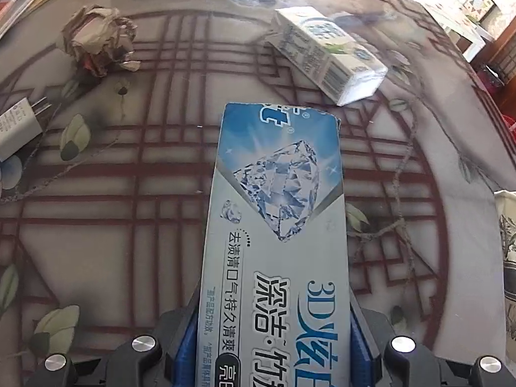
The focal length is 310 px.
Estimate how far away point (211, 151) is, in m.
0.206
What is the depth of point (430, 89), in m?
0.319
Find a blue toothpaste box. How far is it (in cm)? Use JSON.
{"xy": [272, 353], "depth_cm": 8.3}
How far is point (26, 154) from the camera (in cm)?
16.9
